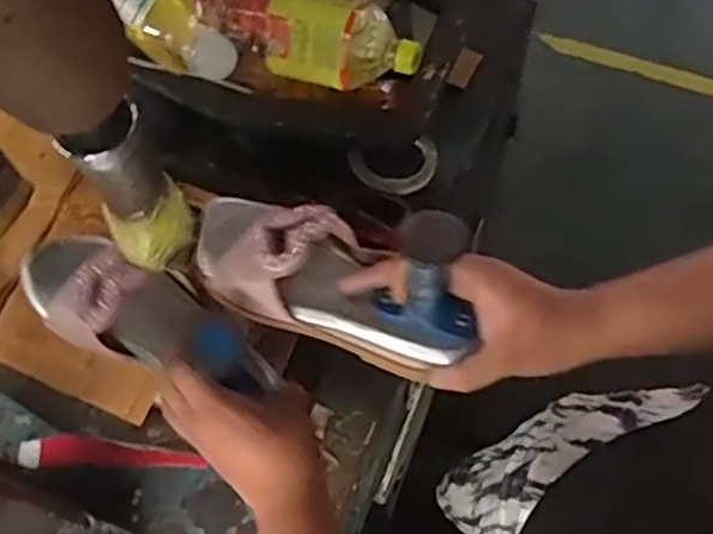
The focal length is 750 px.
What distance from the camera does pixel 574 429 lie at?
28.64 inches

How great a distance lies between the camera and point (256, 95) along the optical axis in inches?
29.87

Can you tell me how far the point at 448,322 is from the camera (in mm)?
512

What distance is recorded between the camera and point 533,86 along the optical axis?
206.4 cm

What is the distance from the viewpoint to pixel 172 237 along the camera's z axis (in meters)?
0.483

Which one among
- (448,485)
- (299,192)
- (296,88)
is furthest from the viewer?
(448,485)

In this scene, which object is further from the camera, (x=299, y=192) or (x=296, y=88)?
(x=299, y=192)

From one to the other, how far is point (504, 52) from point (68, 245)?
59.7cm

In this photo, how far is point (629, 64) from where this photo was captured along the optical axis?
6.183ft

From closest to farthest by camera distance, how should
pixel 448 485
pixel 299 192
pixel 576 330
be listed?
pixel 576 330, pixel 299 192, pixel 448 485

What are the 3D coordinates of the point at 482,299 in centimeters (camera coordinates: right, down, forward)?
(8.2, 2.1, 49.5)

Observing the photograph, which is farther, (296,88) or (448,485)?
(448,485)

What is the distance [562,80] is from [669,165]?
15.46 inches

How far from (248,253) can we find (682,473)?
328mm

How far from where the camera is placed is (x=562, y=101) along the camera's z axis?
206.4cm

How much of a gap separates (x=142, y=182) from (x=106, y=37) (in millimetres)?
102

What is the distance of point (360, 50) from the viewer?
0.733 m

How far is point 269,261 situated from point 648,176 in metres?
1.840

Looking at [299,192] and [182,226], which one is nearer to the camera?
[182,226]

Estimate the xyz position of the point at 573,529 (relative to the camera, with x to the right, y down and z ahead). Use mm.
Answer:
(110, 134, 385)

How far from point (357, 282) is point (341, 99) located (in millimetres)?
309

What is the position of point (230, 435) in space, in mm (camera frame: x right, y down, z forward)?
(-87, 116, 514)

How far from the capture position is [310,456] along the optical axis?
1.698 ft
